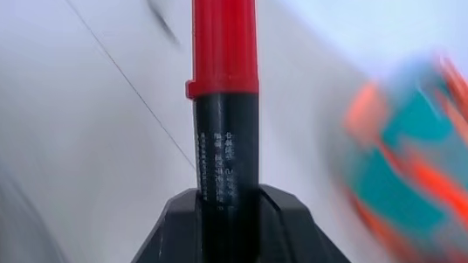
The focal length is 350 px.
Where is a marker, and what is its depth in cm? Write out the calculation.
Pixel: (223, 91)
Edges: (197, 173), (258, 172)
Apparent size = sqrt((258 - 197)^2 + (173 - 172)^2) = 61 px
True size ≈ 1.6 cm
Distance from the camera = focal length * true size / apparent size = 350 * 1.6 / 61 = 9.2 cm
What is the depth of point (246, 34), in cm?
8.9
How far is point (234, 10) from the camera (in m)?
0.088
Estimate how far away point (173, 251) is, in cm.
6.8
